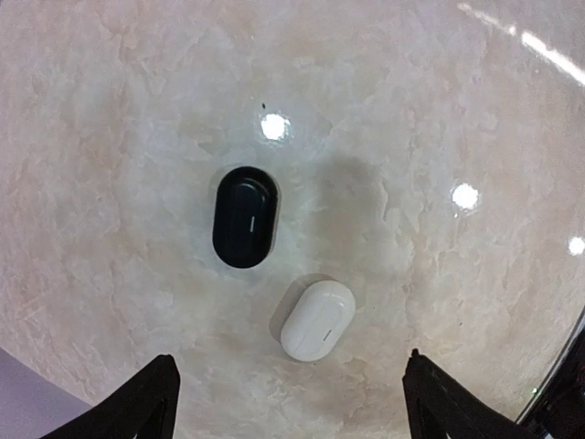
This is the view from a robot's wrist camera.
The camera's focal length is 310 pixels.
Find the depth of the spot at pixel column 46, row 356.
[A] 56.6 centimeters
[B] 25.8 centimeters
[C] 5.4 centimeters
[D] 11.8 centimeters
[B]

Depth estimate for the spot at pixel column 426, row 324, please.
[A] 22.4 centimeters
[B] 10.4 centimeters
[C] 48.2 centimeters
[A]

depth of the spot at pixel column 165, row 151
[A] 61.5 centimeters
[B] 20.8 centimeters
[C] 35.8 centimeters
[B]

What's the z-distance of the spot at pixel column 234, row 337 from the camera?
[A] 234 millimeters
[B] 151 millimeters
[A]

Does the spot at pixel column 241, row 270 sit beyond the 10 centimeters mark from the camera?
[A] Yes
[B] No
[A]

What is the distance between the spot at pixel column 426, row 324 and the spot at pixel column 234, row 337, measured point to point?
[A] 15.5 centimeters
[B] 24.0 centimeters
[A]

